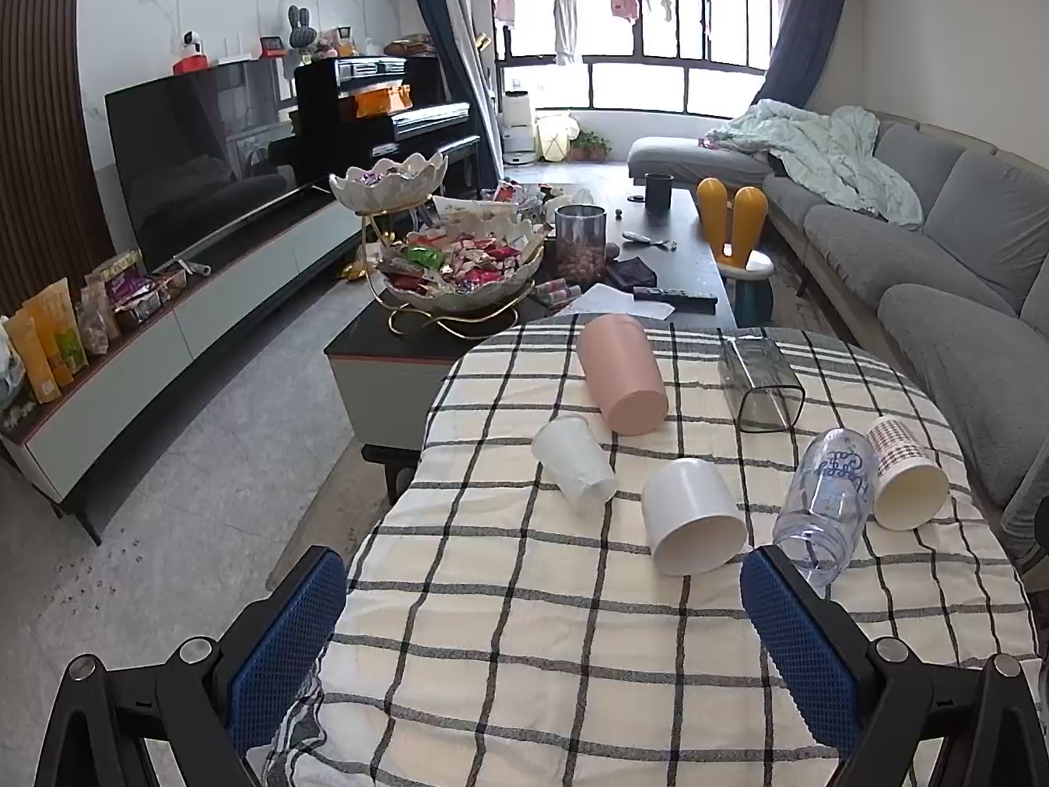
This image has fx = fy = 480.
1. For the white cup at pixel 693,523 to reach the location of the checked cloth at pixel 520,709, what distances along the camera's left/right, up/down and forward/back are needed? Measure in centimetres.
10.9 centimetres to the left, 11.1 centimetres down, 3.6 centimetres back
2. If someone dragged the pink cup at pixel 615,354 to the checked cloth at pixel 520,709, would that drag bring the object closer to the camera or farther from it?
Closer
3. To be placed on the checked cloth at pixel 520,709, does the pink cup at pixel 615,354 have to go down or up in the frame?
Down
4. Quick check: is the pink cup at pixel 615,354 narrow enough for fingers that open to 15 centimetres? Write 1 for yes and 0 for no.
1
